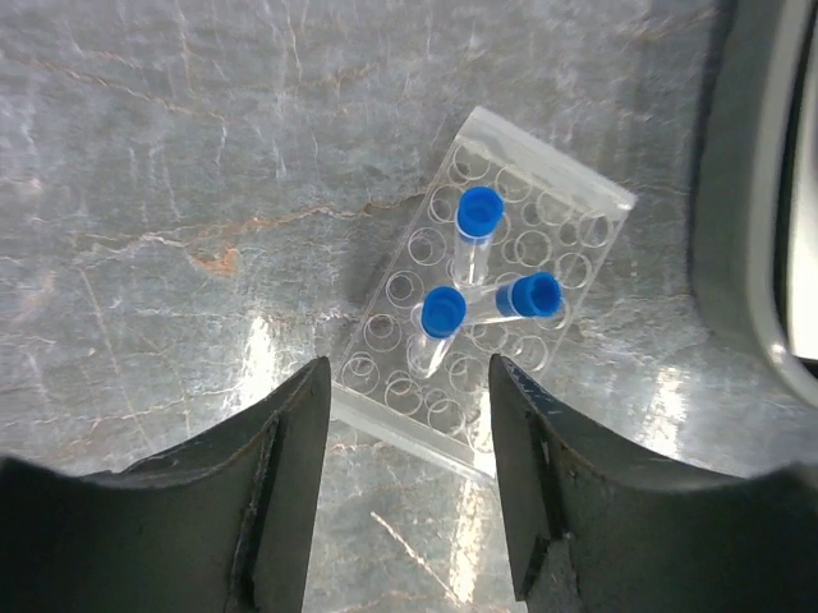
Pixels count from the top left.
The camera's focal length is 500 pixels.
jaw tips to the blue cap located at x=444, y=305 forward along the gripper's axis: 0.5 inches
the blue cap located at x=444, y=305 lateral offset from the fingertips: right 0.4 inches
